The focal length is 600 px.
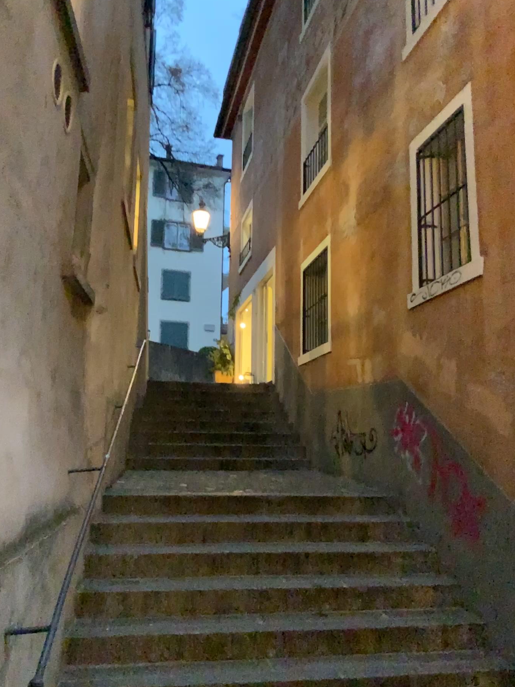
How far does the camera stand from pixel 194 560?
405 centimetres

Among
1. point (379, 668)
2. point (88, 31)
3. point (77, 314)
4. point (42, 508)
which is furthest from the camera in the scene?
point (77, 314)

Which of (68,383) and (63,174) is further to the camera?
(68,383)

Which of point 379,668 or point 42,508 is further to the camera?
point 379,668

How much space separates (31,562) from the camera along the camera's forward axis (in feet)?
8.64

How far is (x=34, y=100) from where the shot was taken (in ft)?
9.47

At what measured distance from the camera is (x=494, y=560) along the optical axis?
148 inches

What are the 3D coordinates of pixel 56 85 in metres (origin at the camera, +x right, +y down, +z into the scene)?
(-1.10, -1.42, 3.30)

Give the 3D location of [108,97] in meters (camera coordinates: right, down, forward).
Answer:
(-1.12, -1.85, 4.52)

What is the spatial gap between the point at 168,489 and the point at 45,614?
6.89 feet

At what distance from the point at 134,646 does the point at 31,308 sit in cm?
198

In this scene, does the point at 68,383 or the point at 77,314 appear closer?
the point at 68,383

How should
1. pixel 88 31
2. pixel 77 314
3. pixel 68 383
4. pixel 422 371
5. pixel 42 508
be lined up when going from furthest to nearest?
1. pixel 422 371
2. pixel 77 314
3. pixel 68 383
4. pixel 88 31
5. pixel 42 508

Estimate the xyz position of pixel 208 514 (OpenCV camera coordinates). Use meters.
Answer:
(-0.37, 1.29, 4.54)

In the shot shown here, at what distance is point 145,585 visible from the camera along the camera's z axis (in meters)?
3.82

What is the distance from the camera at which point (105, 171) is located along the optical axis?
4938 millimetres

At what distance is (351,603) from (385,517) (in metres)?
1.05

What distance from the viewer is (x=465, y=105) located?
437cm

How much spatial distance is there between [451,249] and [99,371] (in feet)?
9.43

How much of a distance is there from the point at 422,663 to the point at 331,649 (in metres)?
0.52

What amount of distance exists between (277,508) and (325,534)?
1.44ft

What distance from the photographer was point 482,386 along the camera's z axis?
4.01 m

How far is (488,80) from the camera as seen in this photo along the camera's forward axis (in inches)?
162
